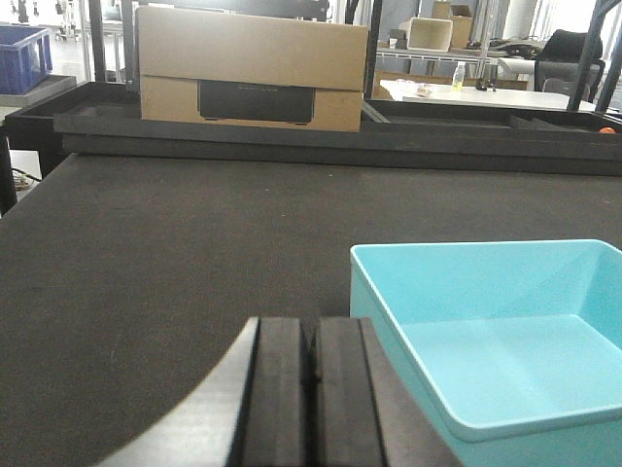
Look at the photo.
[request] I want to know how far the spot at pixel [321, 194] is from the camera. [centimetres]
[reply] 90.6
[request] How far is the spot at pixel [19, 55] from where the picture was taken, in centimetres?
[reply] 144.1
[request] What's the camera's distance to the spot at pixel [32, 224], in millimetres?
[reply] 706
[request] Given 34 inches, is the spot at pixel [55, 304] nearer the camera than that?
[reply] yep
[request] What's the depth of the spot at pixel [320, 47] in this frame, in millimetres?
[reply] 1004
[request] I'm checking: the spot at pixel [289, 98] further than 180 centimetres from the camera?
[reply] nope
